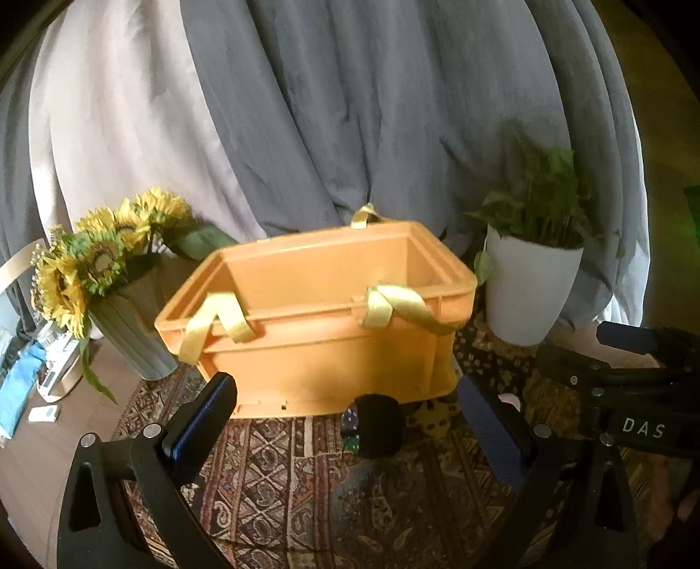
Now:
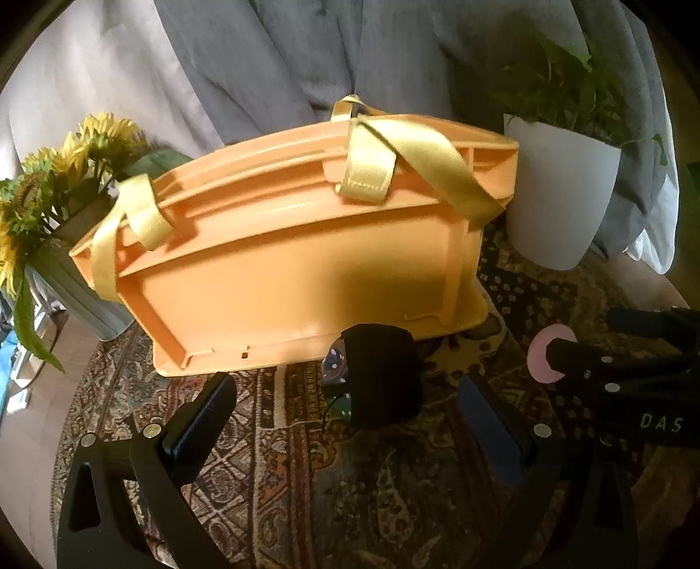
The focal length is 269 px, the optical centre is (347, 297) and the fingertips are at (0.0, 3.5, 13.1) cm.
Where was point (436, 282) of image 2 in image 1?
[418, 367]
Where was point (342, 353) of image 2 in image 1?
[354, 412]
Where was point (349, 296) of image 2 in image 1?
[361, 375]
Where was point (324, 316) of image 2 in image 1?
[343, 387]
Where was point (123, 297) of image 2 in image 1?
[201, 363]
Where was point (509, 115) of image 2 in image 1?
[490, 227]
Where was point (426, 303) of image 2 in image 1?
[411, 379]
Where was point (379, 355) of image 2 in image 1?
[377, 415]
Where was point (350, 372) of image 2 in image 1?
[360, 423]
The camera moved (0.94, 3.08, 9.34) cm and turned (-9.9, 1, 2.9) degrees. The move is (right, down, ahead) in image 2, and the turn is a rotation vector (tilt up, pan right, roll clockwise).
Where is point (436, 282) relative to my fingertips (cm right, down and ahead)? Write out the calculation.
In image 1: (418, 367)
Lens distortion: too large to triangulate
Depth ≈ 17.3 cm
Right of the camera ≈ 6.0 cm
Down from the camera ≈ -1.0 cm
Offset = (right, down, depth) − fingertips = (6.0, -1.0, 17.3) − (0.0, 3.5, 13.1) = (6.0, -4.5, 4.2) cm
Between the fingers? no
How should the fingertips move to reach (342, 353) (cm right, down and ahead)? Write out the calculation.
In image 1: (354, 412)
Lens distortion: too large to triangulate
Depth ≈ 13.5 cm
Right of the camera = (x − centre x) × depth ÷ focal length = (342 − 347) × 13.5 ÷ 269 = -0.3 cm
Down from the camera = (y − centre y) × depth ÷ focal length = (353 − 297) × 13.5 ÷ 269 = 2.8 cm
Offset = (right, down, depth) − fingertips = (-0.3, 2.8, 13.5) − (0.0, 3.5, 13.1) = (-0.3, -0.7, 0.4) cm
Between the fingers? maybe
